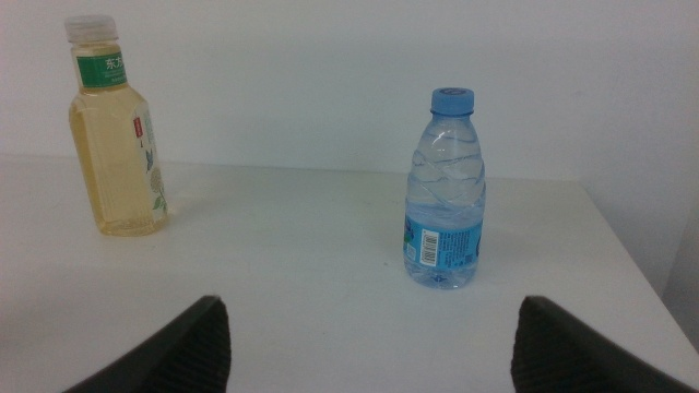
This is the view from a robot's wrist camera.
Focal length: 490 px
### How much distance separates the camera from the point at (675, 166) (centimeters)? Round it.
About 60 centimeters

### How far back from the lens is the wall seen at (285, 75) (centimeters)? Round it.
About 61 centimeters

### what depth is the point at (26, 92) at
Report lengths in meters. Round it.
About 0.66 meters

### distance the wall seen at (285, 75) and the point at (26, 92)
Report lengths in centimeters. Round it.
About 36 centimeters

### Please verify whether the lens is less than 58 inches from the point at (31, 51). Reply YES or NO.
YES

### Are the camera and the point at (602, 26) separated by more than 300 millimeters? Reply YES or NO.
YES

